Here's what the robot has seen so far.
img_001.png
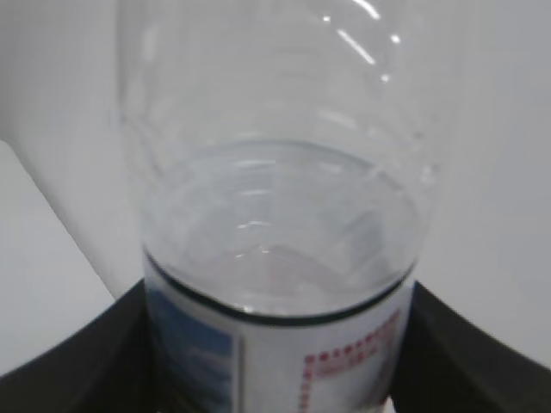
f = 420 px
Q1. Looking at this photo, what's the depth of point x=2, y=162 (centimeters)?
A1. That's 74.0cm.

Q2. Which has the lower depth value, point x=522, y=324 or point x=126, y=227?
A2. Point x=522, y=324 is closer to the camera.

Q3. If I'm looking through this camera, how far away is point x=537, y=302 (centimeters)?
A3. Its depth is about 31.1cm.

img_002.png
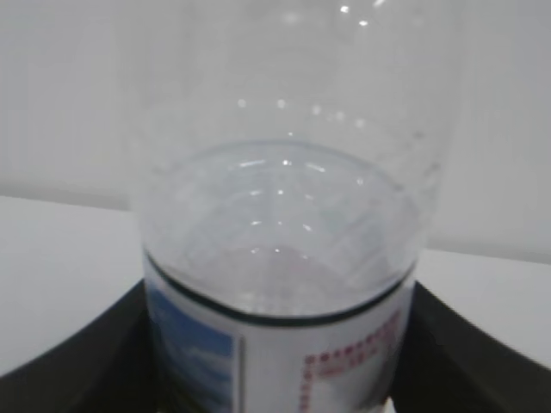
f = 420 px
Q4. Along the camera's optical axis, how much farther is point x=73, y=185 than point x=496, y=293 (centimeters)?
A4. About 7.7cm further away.

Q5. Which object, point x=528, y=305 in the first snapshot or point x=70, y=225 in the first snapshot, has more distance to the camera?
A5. That would be point x=70, y=225 in the first snapshot.

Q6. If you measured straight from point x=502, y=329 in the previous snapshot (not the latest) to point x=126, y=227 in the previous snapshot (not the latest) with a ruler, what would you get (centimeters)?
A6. Roughly 42.4cm in a straight line.

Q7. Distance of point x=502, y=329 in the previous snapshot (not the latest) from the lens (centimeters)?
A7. About 32.2cm from the camera.

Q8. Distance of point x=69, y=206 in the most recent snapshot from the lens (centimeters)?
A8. It's 38.2cm away.

